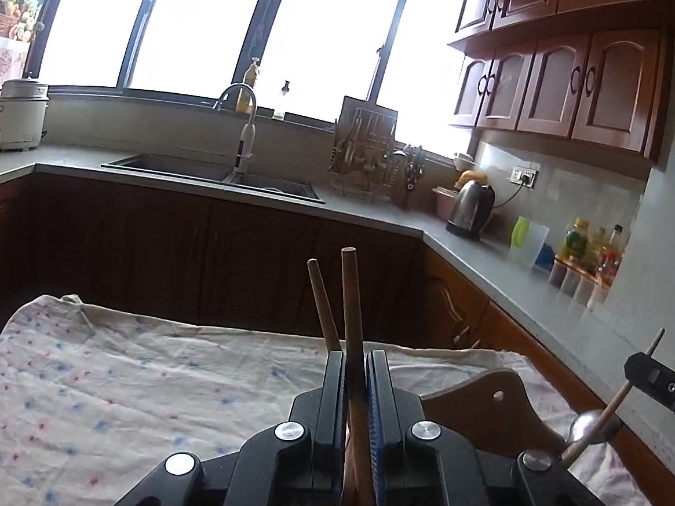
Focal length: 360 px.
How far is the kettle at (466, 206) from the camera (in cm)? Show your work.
True size: about 15.4 cm
Edge pixels: (454, 202), (489, 216)
Size in the image = sqrt((489 - 454)^2 + (216 - 202)^2) = 38 px
Depth = focal length * true size / size in the image = 360 * 15.4 / 38 = 145.9 cm
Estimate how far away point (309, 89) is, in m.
1.659
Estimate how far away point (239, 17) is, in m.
1.411
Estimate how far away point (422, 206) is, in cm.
177.2
